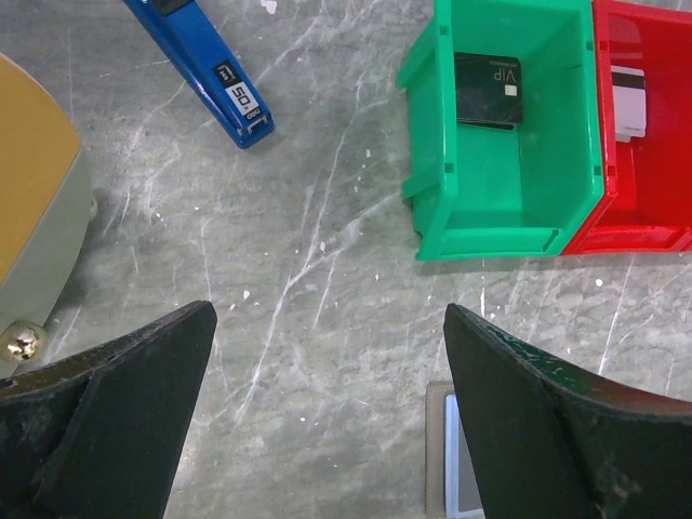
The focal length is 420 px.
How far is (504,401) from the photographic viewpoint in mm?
101

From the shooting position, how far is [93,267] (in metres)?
0.29

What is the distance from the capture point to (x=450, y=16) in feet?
0.88

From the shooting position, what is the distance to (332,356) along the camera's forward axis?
0.32 meters

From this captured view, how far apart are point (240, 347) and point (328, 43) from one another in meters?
0.24

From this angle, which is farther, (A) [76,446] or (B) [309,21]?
(B) [309,21]

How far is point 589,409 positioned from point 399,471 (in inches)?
11.73

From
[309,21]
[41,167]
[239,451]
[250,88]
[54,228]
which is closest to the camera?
[41,167]

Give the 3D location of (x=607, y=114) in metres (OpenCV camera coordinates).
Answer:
(0.183, -0.103, 0.292)

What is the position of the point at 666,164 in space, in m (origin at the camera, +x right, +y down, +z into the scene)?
(0.279, -0.085, 0.363)

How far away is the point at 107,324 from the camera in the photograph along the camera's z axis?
0.29 m

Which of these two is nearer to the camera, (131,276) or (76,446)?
(76,446)

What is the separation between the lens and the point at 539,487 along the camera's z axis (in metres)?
0.08

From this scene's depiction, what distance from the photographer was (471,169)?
35.5cm

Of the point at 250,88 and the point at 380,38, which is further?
the point at 380,38

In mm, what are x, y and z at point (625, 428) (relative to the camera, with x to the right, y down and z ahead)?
(40, 24, 60)

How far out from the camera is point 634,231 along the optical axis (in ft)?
1.09

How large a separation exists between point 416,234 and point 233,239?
144mm

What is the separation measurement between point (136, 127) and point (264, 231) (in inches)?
4.58

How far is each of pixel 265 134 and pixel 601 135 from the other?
240 mm

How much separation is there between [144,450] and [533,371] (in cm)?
9.1

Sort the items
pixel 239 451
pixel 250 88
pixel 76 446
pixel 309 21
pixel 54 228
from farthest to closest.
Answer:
pixel 309 21
pixel 239 451
pixel 250 88
pixel 54 228
pixel 76 446

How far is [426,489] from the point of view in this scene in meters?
0.34
